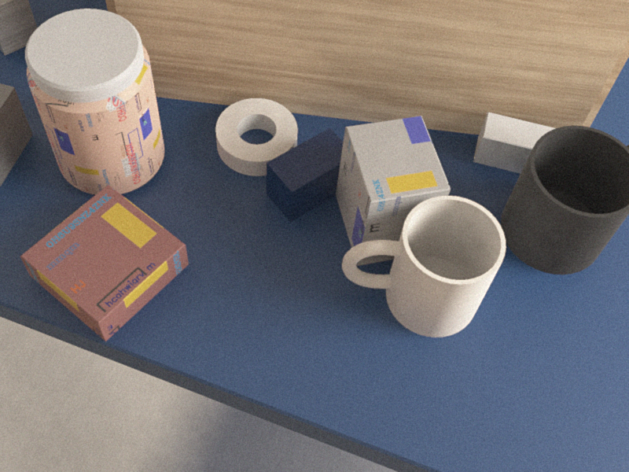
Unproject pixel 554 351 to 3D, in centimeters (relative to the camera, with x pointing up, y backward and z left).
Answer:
(-8.3, -56.4, -17.4)

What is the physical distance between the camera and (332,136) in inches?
23.77

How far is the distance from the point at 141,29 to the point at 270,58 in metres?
0.101

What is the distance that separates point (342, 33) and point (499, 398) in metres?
0.290

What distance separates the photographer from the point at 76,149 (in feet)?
1.831

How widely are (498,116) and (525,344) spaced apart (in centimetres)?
18.9

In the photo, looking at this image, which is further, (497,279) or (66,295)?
(497,279)

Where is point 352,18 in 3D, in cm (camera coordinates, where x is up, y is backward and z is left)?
(16.0, -57.3, -2.8)

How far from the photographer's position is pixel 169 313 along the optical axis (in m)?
0.563

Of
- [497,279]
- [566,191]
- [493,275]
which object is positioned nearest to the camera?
[493,275]

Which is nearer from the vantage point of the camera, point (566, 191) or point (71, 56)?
point (71, 56)

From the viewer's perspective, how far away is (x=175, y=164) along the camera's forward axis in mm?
633

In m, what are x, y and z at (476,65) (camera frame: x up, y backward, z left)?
(0.131, -0.600, -0.124)

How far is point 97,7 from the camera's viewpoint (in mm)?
722

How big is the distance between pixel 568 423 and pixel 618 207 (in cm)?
16.7

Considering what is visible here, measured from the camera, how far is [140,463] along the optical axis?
4.370 ft

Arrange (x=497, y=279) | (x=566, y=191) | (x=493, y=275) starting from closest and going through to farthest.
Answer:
(x=493, y=275) → (x=497, y=279) → (x=566, y=191)

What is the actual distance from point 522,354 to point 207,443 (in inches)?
35.68

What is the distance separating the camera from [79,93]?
1.679 feet

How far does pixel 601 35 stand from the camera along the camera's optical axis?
56.3 cm

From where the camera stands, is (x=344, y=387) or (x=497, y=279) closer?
(x=344, y=387)

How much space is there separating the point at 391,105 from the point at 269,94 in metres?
0.103

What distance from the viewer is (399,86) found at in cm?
62.9
